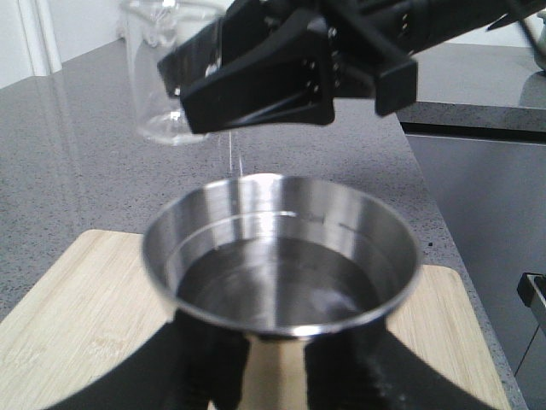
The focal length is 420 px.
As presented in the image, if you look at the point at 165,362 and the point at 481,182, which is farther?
the point at 481,182

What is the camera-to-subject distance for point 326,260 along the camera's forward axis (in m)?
0.13

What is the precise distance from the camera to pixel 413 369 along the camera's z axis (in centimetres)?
7.0

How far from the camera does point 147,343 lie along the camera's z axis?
0.08m

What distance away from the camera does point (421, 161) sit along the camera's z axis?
0.79m

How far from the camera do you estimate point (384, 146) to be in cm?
54.3

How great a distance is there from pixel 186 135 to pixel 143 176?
9.76 inches

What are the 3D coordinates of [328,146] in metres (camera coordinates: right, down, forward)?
(0.071, -0.053, 0.536)

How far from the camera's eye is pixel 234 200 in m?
0.13

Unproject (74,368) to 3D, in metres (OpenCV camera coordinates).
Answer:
(-0.102, 0.093, 0.219)

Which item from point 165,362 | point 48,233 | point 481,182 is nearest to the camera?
point 165,362

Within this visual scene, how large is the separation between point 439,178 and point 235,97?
0.68 meters

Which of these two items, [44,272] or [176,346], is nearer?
[176,346]

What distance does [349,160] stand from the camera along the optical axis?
19.77 inches

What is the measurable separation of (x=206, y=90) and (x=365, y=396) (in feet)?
0.50

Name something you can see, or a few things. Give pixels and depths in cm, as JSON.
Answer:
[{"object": "jigger", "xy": [281, 257], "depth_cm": 13.1}]

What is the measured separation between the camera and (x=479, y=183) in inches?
31.30

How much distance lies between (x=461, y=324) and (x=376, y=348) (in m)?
0.21
